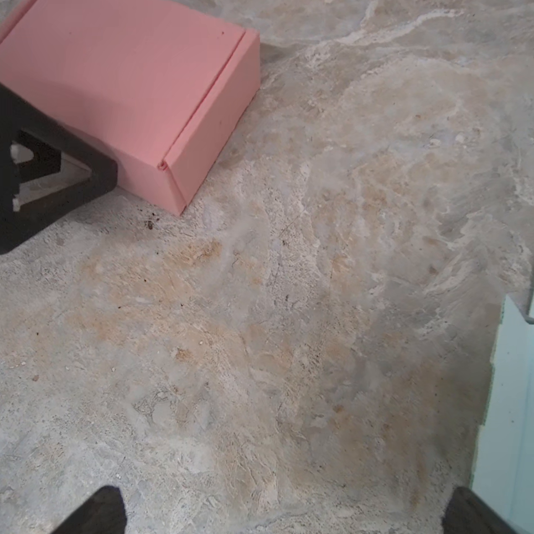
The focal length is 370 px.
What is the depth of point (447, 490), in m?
0.189
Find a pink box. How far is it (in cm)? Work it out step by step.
Pixel: (135, 68)
Edge pixels: (16, 6), (230, 134)
Size in the image = sqrt((230 - 16)^2 + (134 - 6)^2) = 249 px
Real size: about 15.2 cm
Distance from the camera = focal length * real size / size in the image = 370 * 15.2 / 249 = 22.6 cm
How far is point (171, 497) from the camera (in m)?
0.198
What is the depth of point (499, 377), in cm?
17.4
